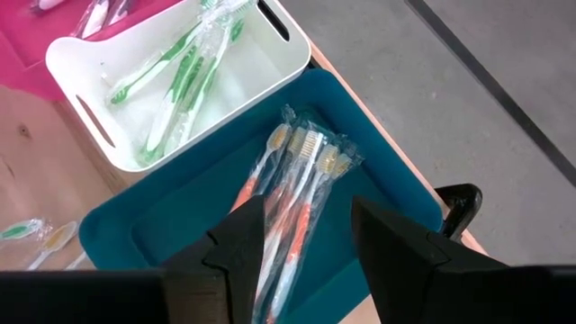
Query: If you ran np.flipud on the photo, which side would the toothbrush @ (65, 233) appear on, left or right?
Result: Left.
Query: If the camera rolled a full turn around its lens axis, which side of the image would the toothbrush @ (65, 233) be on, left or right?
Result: Left.
